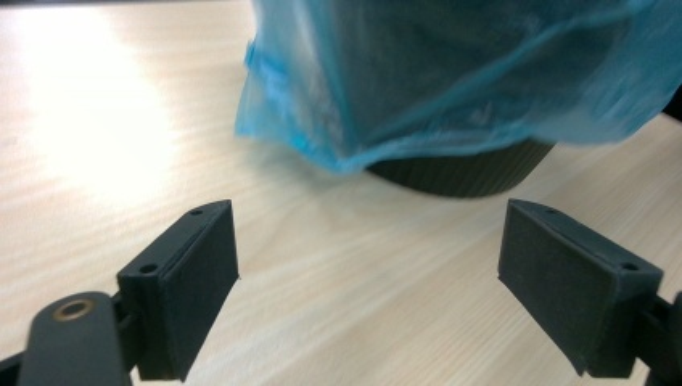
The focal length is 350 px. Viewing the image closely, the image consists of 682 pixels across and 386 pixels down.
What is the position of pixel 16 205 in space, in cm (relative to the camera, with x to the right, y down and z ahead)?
(-17.2, 0.6, 18.3)

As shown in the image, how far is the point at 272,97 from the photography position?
0.223 metres

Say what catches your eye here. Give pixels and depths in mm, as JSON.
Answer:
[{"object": "liner", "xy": [451, 89], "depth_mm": 174}]

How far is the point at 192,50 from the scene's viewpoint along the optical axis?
0.323 metres

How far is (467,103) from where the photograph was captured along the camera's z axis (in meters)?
0.177

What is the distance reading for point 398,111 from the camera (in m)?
0.187

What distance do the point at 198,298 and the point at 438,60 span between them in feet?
0.493

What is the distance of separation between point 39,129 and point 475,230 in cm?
29.0

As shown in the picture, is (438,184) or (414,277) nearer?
(414,277)

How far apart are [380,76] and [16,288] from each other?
19.7cm

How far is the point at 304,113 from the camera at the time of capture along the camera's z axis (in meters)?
0.212

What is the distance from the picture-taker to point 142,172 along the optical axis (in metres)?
0.213

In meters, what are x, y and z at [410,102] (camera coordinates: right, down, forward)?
(0.037, -0.048, 0.182)

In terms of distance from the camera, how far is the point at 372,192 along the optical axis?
239 millimetres

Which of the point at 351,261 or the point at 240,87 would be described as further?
the point at 240,87

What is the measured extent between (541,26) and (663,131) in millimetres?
371

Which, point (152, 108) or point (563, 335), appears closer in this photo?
point (563, 335)

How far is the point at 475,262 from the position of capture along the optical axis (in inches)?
8.42
